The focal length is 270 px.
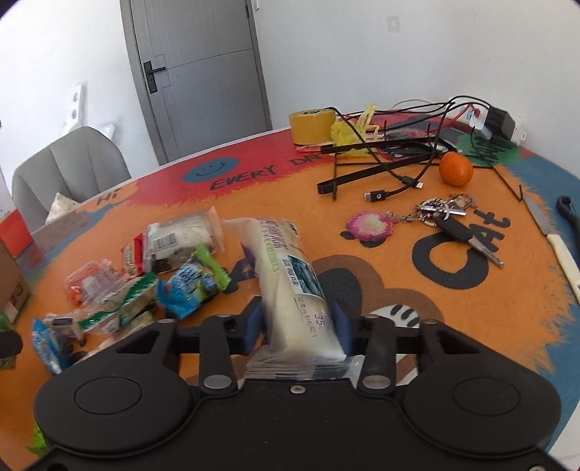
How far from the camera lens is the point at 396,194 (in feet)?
0.893

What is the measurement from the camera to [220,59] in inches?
58.57

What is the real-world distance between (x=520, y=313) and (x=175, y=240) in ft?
0.899

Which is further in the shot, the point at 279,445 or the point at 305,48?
the point at 305,48

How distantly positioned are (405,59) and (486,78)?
0.264 meters

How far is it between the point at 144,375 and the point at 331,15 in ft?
3.709

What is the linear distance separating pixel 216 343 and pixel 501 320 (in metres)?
0.173

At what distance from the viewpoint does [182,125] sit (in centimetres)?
162.1

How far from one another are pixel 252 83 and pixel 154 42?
771 mm

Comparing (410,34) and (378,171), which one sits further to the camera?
(410,34)

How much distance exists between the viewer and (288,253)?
0.146 meters

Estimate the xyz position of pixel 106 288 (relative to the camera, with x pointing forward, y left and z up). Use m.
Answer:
(0.179, 0.157, -0.041)

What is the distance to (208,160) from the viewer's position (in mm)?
452

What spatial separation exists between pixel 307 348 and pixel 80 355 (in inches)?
7.62

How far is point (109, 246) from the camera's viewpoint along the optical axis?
27.4 cm

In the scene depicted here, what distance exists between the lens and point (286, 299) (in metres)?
0.123

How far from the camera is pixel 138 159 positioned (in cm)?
159.5

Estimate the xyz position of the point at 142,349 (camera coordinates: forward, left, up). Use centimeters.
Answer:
(7.4, 5.2, -3.7)

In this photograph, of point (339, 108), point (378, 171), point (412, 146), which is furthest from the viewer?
point (339, 108)

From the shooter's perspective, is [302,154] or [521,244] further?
[302,154]

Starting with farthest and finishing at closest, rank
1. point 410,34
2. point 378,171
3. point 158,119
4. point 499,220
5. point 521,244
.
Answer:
1. point 158,119
2. point 410,34
3. point 378,171
4. point 499,220
5. point 521,244

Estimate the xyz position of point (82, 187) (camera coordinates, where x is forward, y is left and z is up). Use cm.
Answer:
(72.3, 76.4, 18.3)

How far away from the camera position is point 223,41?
1423mm
